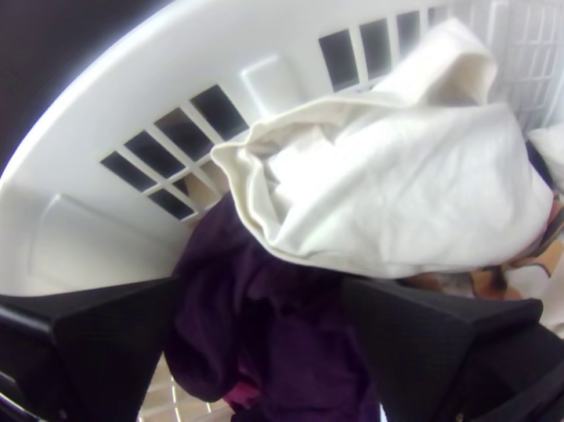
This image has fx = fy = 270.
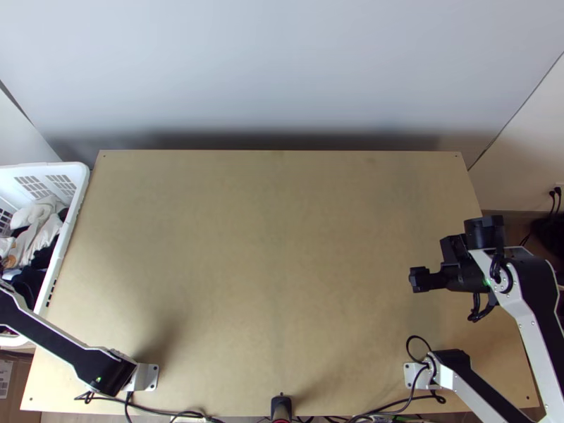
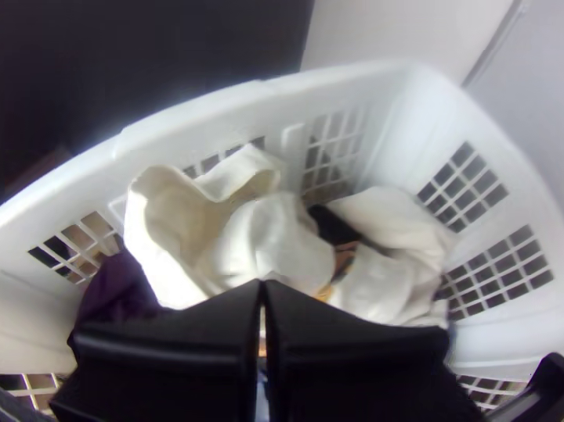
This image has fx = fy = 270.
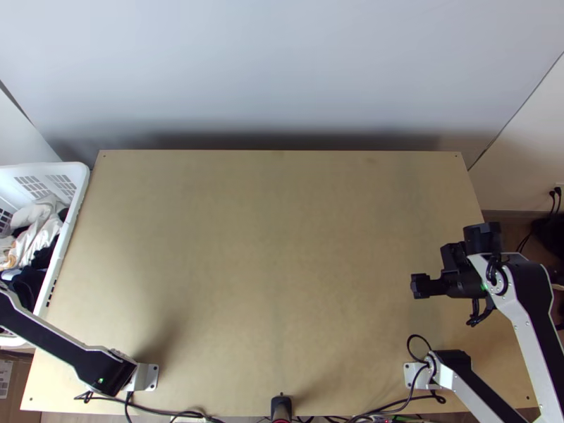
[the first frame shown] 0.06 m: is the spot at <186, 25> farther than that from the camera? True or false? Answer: True.
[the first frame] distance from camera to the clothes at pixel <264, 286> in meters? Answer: Close to 0.133 m.
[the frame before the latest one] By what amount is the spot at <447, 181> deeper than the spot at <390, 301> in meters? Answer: by 0.066 m
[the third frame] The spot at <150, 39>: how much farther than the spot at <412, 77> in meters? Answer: The gap is 0.300 m.
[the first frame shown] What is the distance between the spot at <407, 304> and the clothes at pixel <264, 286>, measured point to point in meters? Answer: Roughly 0.081 m in a straight line.
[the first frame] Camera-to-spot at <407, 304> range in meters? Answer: Roughly 0.066 m from the viewpoint.
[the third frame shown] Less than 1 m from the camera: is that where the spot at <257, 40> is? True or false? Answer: True.
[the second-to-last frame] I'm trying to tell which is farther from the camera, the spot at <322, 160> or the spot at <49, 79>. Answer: The spot at <49, 79>, I'd say.
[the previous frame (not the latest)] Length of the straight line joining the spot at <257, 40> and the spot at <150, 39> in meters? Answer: The distance is about 0.358 m.
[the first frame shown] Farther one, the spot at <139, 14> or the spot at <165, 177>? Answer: It's the spot at <165, 177>.
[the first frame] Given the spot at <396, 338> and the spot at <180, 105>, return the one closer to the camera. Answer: I'd say the spot at <396, 338>.
